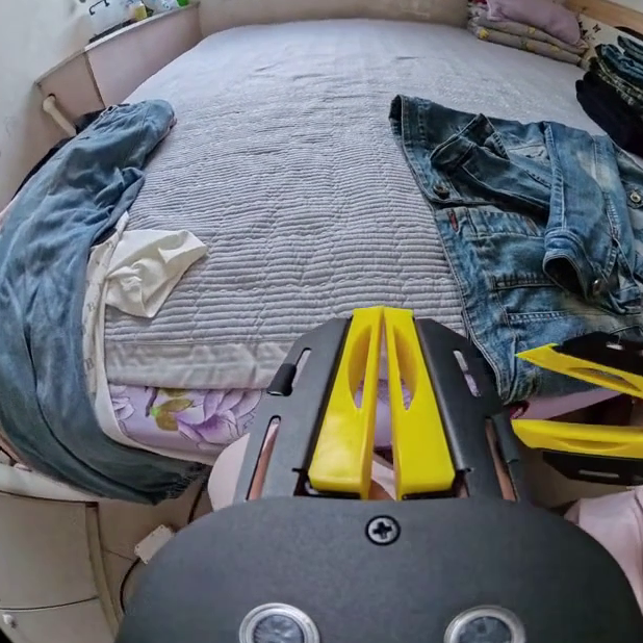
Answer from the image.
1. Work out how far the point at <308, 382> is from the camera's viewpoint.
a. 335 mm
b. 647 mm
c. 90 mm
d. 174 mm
c
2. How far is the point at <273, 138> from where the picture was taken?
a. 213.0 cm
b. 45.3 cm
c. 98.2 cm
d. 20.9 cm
b
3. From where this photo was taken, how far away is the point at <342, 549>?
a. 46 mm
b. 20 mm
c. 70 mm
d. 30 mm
a
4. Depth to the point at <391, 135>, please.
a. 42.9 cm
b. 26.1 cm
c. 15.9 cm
a
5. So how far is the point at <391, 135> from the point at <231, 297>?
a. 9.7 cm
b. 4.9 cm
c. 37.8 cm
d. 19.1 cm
c
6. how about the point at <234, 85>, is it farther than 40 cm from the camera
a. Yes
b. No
a
